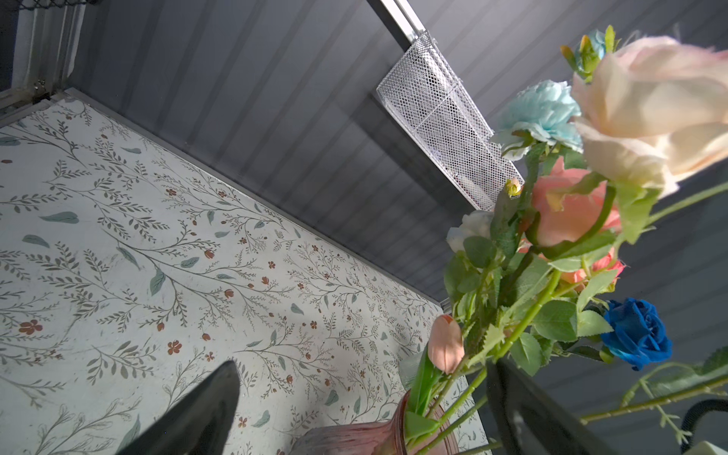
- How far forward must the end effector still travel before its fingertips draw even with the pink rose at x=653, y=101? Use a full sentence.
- Only counting the approach direction, the pink rose at x=653, y=101 is forward of the fingertip plane by 4.3 cm.
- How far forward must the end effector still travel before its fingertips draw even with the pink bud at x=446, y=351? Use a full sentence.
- Only counting the approach direction, the pink bud at x=446, y=351 is forward of the fingertip plane by 9.4 cm.
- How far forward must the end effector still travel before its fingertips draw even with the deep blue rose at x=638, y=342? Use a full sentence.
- Only counting the approach direction, the deep blue rose at x=638, y=342 is forward of the fingertip plane by 12.2 cm.
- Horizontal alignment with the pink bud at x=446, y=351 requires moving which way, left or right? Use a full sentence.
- The side of the gripper that the pink bud at x=446, y=351 is on is the right.
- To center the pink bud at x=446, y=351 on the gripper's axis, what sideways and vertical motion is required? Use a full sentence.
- To line the gripper up with the pink bud at x=446, y=351 in its own frame, it should move 7.4 cm to the right and 10.5 cm down.
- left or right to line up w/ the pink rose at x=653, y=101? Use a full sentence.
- The pink rose at x=653, y=101 lies to the gripper's right.
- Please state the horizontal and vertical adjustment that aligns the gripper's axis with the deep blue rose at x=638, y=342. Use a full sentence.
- To center the deep blue rose at x=638, y=342 on the tool axis, the gripper moves 28.7 cm to the right and 13.0 cm down.
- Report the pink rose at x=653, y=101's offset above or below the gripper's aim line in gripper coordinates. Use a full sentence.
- The TCP, moving up or down in the gripper's frame to center on the pink rose at x=653, y=101, needs to go 8.4 cm up.
